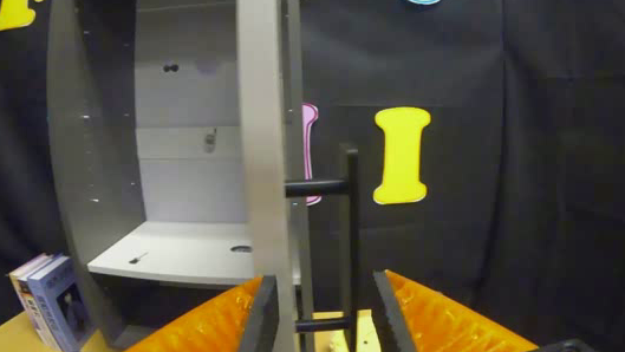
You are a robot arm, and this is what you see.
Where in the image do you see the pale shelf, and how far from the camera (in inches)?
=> x=175, y=254, 24.7 inches
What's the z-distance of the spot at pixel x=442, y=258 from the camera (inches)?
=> Approx. 44.0 inches.
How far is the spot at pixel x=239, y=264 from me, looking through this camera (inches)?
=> Approx. 23.6 inches.
